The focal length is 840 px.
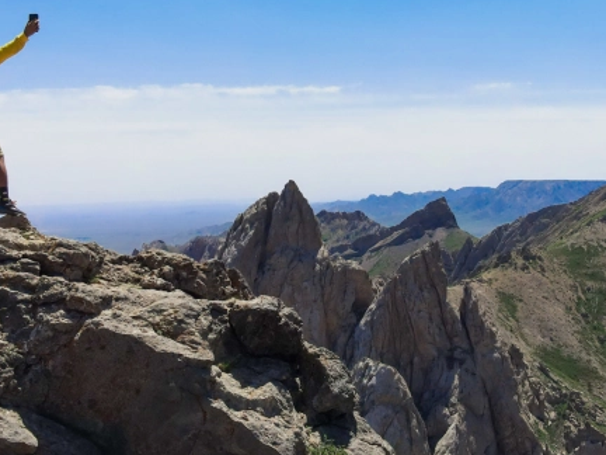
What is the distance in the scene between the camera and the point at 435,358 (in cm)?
7217

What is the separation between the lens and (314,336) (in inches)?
2834

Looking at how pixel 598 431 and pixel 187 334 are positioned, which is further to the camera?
pixel 598 431

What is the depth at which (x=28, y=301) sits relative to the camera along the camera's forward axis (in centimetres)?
1305

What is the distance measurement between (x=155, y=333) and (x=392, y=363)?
2367 inches

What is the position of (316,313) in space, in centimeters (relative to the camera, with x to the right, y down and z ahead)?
(127, 746, 7334)

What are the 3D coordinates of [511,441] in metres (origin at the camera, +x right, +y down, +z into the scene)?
(17.01, 17.35, 68.12)

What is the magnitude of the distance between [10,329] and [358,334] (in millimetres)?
60684

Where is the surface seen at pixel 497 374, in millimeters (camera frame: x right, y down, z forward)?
(16374, 12267, 70118)

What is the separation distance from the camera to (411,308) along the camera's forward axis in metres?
73.5

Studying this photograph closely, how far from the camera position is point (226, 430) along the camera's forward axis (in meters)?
12.6

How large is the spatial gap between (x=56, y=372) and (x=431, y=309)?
63634 mm

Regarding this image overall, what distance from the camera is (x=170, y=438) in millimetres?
12532

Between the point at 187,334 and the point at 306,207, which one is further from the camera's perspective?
the point at 306,207

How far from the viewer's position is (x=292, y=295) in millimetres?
73573

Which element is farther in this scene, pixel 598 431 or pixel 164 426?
pixel 598 431

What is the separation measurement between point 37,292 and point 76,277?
1.09m

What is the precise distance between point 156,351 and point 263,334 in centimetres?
268

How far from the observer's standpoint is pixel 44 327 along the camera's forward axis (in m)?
12.7

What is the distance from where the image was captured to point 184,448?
41.0ft

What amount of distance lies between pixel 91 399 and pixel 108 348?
2.48ft
